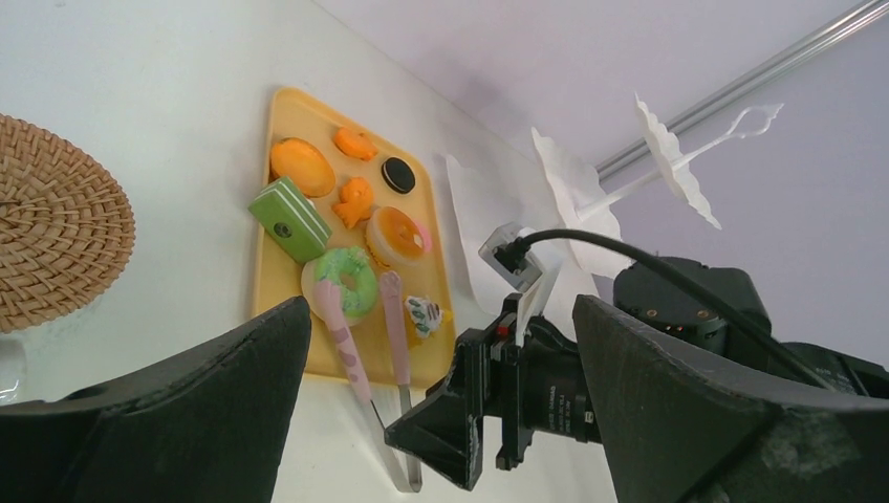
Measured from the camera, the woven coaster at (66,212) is 8 in away.
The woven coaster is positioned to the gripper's left.
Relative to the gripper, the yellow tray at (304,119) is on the left.
